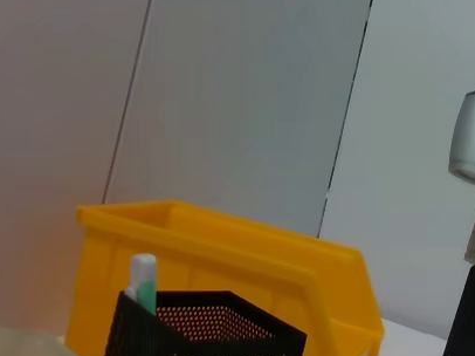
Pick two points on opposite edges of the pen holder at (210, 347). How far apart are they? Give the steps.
Actual size ~ 9.8 cm
Edges: (107, 346), (303, 346)
Apparent size = 303 - 107 = 196 px
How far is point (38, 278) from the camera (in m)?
0.555
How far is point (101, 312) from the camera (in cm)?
50.6
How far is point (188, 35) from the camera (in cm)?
65.4
